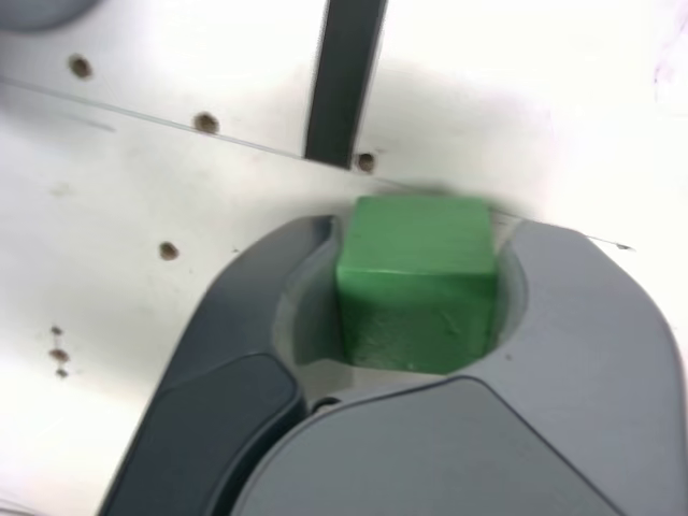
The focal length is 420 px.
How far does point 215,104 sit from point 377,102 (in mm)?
62

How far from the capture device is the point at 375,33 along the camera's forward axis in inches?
5.56

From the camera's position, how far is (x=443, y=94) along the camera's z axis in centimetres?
14.9

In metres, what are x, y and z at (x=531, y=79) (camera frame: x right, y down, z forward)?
(0.066, -0.062, 0.143)

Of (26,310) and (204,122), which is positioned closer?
(204,122)

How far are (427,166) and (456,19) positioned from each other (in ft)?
0.17

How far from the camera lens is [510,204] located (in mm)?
167

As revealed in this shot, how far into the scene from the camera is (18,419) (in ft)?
0.95

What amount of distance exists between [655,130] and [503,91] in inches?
2.19

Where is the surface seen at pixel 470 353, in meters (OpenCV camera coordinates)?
(0.036, 0.026, 0.115)

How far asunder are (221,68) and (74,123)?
69 mm

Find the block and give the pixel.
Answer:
[417,281]

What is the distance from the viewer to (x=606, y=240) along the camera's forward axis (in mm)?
171

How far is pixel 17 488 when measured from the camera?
0.34 metres

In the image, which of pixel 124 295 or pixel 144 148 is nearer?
pixel 144 148

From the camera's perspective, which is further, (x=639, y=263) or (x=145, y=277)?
(x=145, y=277)

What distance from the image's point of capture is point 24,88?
0.17m

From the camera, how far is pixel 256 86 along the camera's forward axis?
0.15 meters
